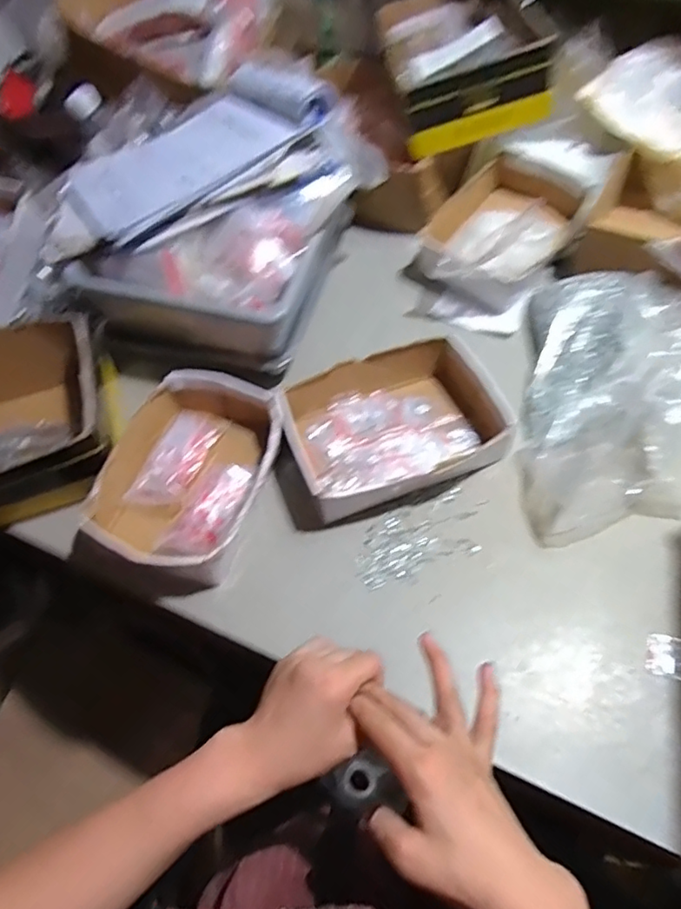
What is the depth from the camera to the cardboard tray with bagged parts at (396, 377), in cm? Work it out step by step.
Edge pixels: (295, 470), (500, 395)
True size across the view ≈ 26.0 cm
Size in the image = √((500 - 295)² + (470 - 395)²) = 218 px
Focal length ≈ 560 px
Depth = focal length × true size / size in the image = 560 × 26.0 / 218 = 66.8 cm
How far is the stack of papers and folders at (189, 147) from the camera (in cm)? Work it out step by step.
Edge pixels: (84, 222), (310, 75)
True size across the view ≈ 35.1 cm
Size in the image = √((310 - 84)² + (222 - 75)²) = 270 px
Depth = focal length × true size / size in the image = 560 × 35.1 / 270 = 72.8 cm
